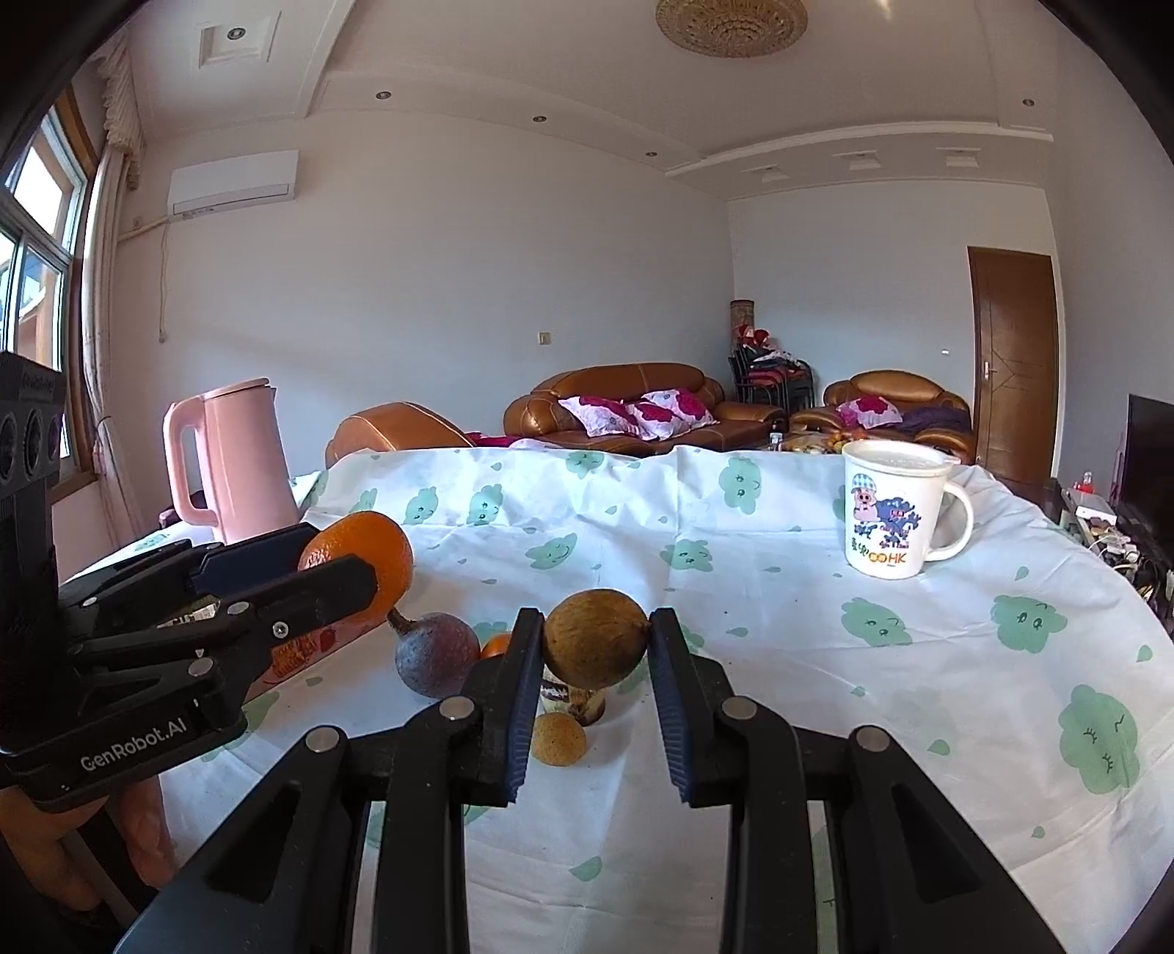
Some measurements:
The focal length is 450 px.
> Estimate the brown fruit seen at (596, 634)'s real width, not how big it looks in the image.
Approximately 2.6 centimetres.
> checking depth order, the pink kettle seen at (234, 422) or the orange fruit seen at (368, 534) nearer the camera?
The orange fruit.
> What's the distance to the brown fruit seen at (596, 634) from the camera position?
Approximately 10.6 centimetres.
